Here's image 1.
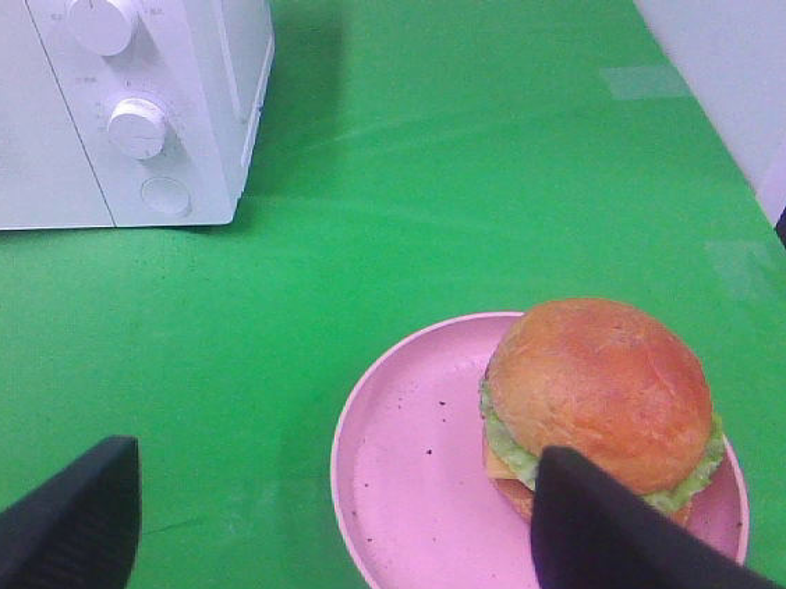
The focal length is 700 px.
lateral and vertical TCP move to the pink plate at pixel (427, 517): right 49 millimetres; down 167 millimetres
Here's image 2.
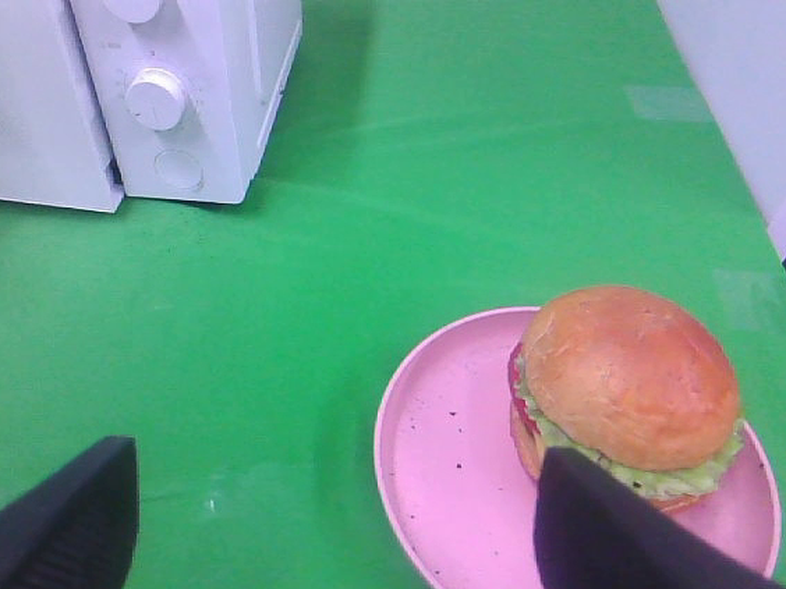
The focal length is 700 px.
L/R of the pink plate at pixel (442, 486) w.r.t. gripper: right
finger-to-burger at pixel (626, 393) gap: 261 millimetres
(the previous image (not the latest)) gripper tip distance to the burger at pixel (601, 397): 213 millimetres
